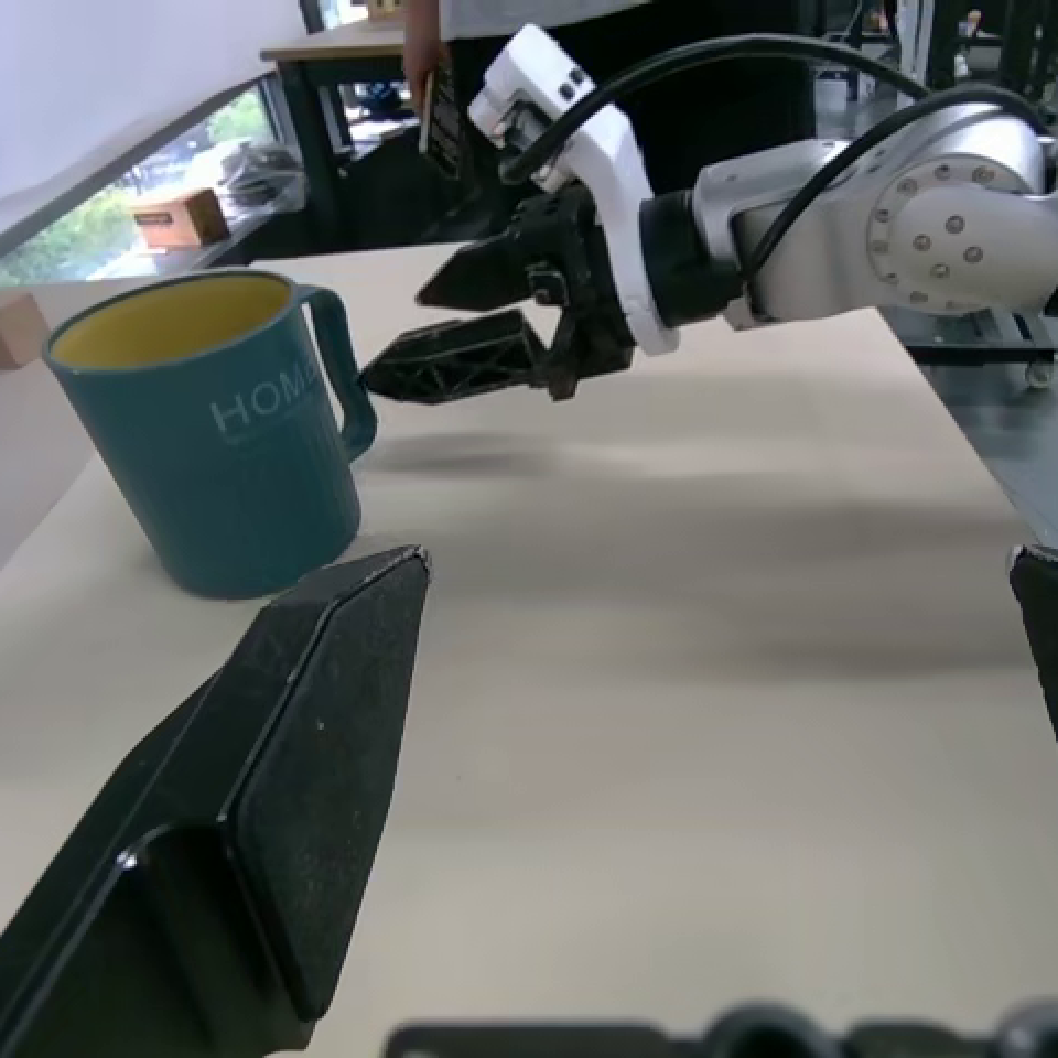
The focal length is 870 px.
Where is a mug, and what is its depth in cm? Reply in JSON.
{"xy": [221, 430], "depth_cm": 28.3}
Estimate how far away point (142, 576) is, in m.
0.34
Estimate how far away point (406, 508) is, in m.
0.36
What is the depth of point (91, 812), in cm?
6.0
